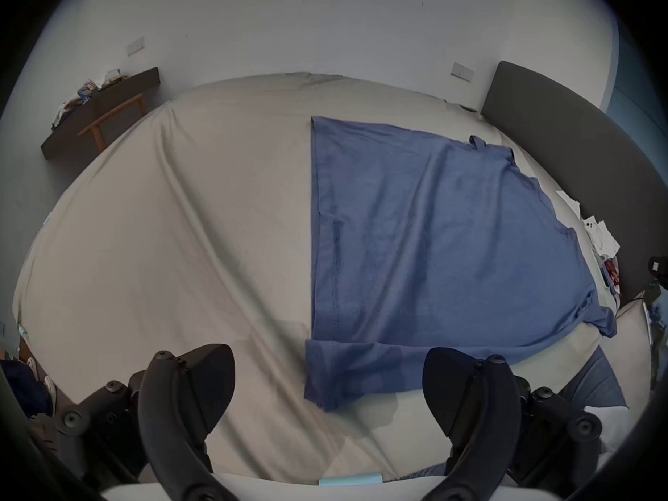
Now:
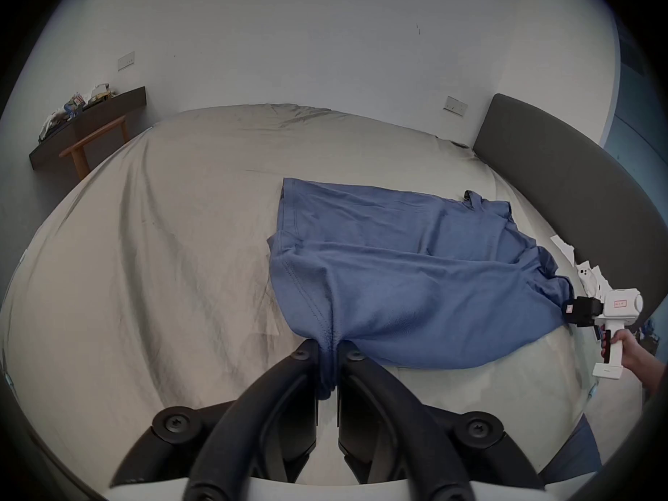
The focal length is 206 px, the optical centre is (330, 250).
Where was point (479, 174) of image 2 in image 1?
[486, 130]
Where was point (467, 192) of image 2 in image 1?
[472, 137]
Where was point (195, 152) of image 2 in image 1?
[225, 108]
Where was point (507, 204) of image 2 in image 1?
[510, 150]
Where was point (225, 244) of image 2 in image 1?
[270, 155]
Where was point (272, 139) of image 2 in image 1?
[294, 95]
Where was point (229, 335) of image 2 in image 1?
[279, 204]
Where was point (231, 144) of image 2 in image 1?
[257, 101]
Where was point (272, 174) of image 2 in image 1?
[299, 116]
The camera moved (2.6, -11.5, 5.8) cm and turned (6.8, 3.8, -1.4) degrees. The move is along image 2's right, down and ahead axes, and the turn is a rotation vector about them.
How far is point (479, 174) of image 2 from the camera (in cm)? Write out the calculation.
Match in image 1: (486, 130)
Lens distortion: too large to triangulate
Depth ≈ 73.7 cm
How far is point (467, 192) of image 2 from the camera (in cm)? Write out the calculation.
Match in image 1: (472, 137)
Lens distortion: too large to triangulate
Depth ≈ 47.1 cm
